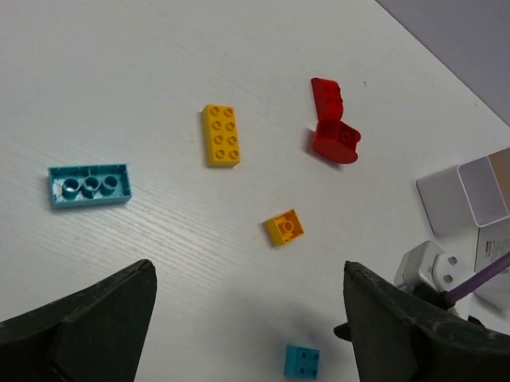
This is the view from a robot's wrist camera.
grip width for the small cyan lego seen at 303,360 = 3.8cm
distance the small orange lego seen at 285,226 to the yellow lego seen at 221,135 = 12.3cm
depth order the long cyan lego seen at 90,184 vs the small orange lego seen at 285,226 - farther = the small orange lego
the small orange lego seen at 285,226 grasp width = 4.0cm
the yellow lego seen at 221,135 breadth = 3.5cm
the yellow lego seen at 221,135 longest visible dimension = 6.6cm
